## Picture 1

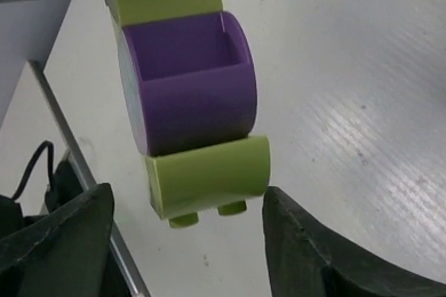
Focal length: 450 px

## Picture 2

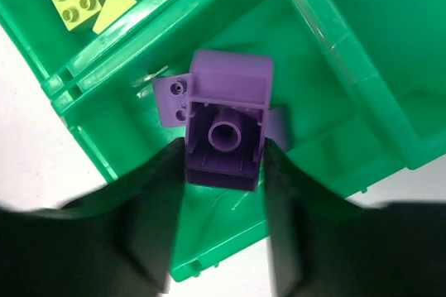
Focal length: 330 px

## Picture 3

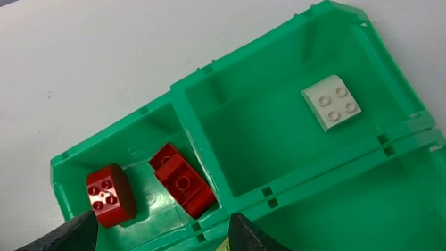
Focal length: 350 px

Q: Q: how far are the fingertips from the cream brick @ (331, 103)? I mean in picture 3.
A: approximately 23.6 centimeters
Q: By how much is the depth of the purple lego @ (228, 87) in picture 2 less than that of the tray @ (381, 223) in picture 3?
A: 18.1 centimeters
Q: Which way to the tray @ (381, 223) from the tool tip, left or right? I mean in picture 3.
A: right
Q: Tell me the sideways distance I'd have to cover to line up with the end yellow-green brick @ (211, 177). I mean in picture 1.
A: right: 0.8 centimeters
